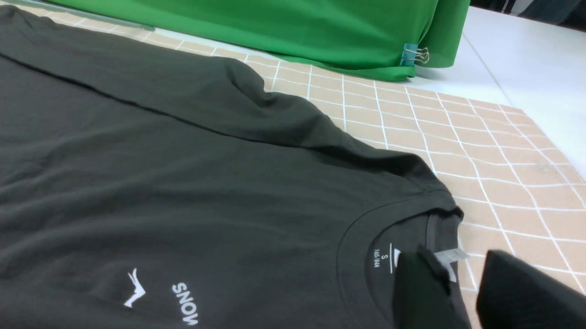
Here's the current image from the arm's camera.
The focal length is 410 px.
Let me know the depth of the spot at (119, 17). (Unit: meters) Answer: 0.626m.
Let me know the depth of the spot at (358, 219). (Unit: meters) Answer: 0.353m.
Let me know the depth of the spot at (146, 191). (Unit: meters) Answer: 0.328m.
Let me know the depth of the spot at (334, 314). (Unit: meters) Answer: 0.271m.
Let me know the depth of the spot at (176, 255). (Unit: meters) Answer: 0.285m.
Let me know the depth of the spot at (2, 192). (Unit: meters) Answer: 0.300m.
